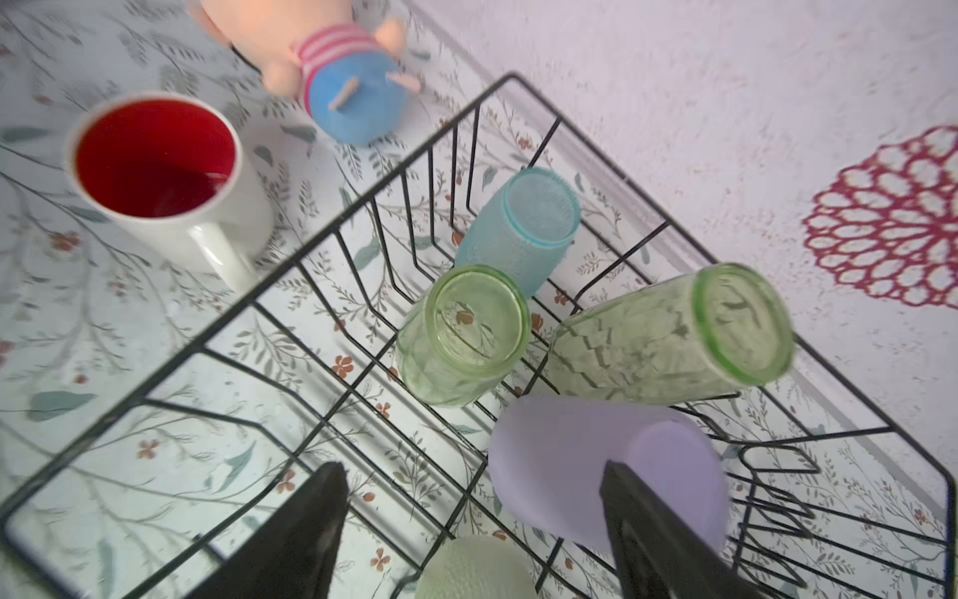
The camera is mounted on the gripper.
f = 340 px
Horizontally, the gripper falls on this side of the light-blue cup at (523, 227) in the photo: left
The lilac tumbler is the target; the vertical direction the pale green cup at (472, 569) needs to travel in the image is up.
Toward the light-blue cup at (523, 227), the pale green cup at (472, 569) needs a camera-frame move of 3.1 centimeters right, 18.8 centimeters up and 0.9 centimeters forward.
In image terms, to be aligned with the gripper, the lilac tumbler must travel to the left.
